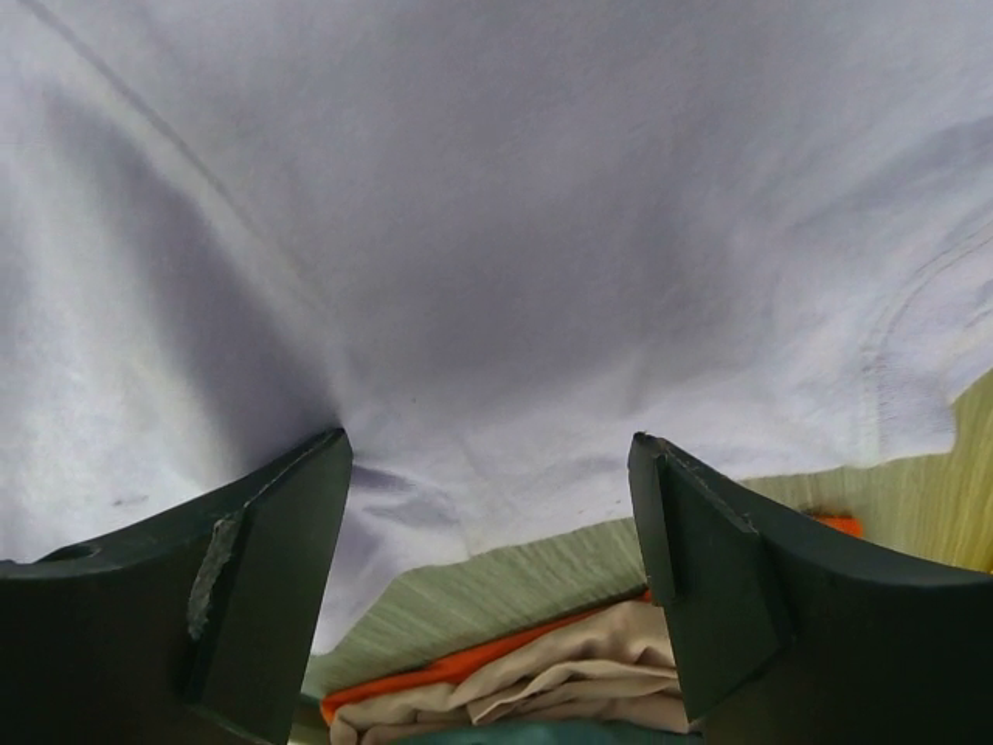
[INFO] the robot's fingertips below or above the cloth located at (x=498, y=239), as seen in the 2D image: Below
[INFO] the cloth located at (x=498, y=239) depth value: 11.6 cm
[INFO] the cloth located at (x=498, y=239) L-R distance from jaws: Right by 0.3 cm
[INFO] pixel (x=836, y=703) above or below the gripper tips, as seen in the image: Below
